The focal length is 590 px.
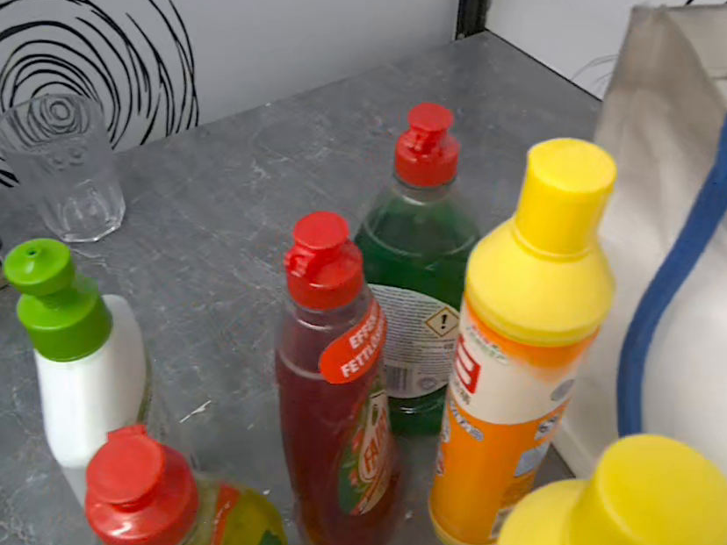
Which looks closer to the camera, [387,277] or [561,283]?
[561,283]

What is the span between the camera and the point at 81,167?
513mm

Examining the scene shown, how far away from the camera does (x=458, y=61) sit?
0.772 metres

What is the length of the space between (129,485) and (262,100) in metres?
0.681

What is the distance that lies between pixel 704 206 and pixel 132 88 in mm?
622

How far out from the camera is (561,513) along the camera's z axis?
5.48 inches

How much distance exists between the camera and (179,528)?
0.533 feet

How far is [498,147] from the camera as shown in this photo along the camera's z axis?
64.3 cm

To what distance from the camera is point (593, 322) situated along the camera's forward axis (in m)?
0.205

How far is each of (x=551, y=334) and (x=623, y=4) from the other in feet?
2.055

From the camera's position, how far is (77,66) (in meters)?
0.650

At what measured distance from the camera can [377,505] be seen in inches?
12.37

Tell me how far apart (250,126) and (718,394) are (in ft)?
1.757

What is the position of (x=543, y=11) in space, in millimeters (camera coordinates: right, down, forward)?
(230, -301, 800)

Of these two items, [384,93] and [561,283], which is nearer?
[561,283]

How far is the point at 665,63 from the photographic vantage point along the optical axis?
0.260m

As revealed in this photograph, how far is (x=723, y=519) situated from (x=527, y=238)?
10.9 centimetres

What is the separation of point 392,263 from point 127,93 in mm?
500

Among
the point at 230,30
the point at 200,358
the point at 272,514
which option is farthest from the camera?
the point at 230,30

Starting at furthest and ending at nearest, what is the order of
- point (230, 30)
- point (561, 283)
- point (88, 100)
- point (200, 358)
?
point (230, 30) → point (88, 100) → point (200, 358) → point (561, 283)

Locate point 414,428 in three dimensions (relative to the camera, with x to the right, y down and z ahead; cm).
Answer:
(3.6, 10.2, 39.3)

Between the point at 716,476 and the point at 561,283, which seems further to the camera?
the point at 561,283

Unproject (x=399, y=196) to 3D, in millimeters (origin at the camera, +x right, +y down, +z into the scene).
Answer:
(18, -32, 293)
